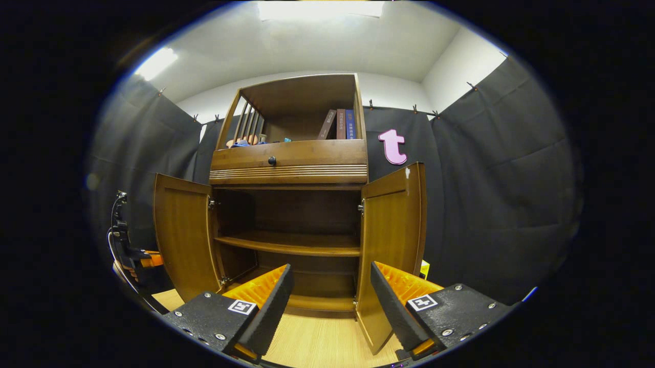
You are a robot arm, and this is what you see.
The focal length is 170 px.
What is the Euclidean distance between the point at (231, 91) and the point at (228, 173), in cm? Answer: 242.9 centimeters
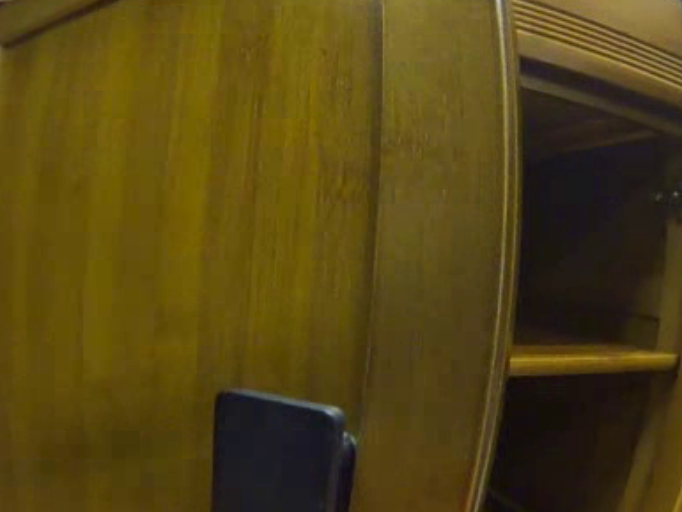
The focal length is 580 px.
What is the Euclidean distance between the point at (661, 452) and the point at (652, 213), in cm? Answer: 23.7 centimeters
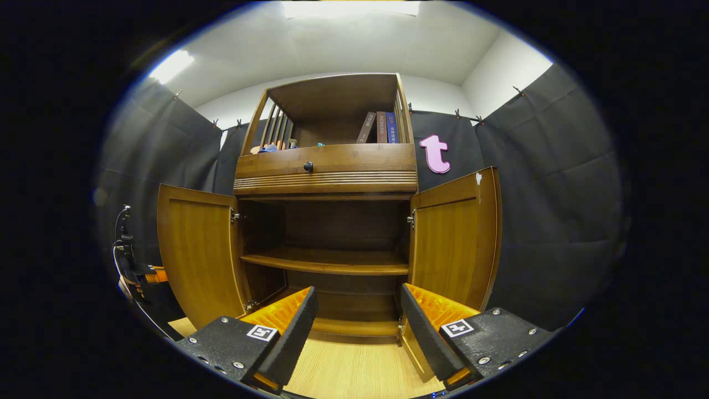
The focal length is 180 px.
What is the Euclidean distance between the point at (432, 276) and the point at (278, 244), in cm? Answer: 72.0 centimeters
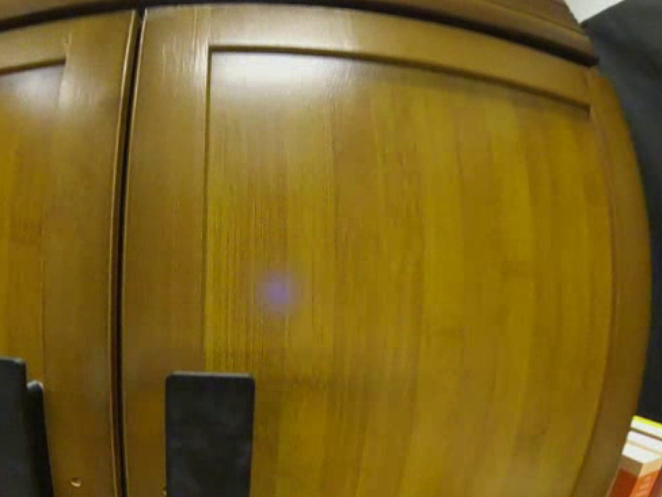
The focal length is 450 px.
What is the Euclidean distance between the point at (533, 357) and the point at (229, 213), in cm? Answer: 16.8 centimeters
